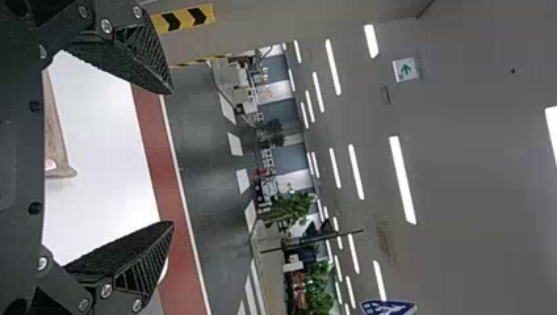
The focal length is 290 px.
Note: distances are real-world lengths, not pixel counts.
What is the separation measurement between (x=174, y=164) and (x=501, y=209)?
2988 millimetres

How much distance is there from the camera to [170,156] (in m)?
2.912

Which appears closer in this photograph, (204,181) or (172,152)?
(172,152)

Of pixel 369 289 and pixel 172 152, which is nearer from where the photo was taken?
pixel 172 152

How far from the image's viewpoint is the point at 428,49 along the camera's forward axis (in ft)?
9.099

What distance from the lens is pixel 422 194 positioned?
3.581m

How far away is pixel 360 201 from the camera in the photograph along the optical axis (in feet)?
22.034

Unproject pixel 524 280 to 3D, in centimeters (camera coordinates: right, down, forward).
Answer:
(188.6, 96.7, 220.7)

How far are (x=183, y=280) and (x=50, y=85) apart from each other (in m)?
2.670

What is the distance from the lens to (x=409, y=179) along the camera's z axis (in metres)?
3.854

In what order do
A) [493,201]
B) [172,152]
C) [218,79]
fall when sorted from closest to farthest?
[493,201] → [172,152] → [218,79]

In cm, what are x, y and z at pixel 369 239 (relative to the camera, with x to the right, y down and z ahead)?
(198.8, 190.5, 650.4)

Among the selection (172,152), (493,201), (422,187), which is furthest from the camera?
(422,187)

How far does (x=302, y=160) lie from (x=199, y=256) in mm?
8350

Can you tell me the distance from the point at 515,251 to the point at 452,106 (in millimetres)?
1296

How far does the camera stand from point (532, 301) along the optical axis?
85.87 inches

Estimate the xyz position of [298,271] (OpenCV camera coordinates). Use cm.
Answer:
(70.9, 507.4, 1257.4)

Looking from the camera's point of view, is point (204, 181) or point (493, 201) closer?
point (493, 201)

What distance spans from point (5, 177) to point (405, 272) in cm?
551.5

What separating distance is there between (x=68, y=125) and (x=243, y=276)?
200.05 inches

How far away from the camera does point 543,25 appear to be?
1.652 meters

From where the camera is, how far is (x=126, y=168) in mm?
447

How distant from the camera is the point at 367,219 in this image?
6440 mm
